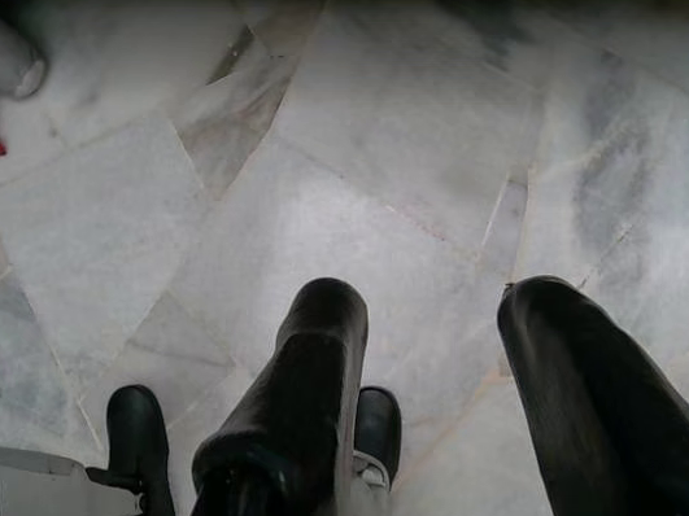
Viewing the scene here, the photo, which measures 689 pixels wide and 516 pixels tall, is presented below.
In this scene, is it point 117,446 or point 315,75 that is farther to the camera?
point 315,75

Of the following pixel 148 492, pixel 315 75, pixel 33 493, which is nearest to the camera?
pixel 33 493

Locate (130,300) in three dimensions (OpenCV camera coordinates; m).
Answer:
(-0.287, 0.056, 0.699)

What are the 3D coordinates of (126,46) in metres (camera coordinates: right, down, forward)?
(-0.325, -0.316, 0.776)

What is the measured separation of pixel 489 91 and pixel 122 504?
651 millimetres

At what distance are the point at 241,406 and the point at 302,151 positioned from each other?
25.95 inches

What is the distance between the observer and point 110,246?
71.7 cm

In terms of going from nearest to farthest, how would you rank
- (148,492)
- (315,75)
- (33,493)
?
(33,493) → (148,492) → (315,75)

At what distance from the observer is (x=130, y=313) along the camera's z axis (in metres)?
0.696

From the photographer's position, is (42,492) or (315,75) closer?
(42,492)

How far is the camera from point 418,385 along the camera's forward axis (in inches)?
24.92

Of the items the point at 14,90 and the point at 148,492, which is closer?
the point at 148,492

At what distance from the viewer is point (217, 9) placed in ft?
2.499

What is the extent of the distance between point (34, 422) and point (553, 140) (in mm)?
772

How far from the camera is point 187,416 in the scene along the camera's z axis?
662mm

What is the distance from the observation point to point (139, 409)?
639mm

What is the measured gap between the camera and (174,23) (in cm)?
77.0

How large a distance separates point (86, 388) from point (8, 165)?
350 mm

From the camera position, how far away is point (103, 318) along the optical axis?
2.299ft

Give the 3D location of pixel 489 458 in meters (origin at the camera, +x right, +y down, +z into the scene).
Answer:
(0.171, 0.235, 0.610)

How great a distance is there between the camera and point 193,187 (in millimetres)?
715

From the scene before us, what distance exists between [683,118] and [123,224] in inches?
29.47

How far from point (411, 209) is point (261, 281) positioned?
0.216 metres
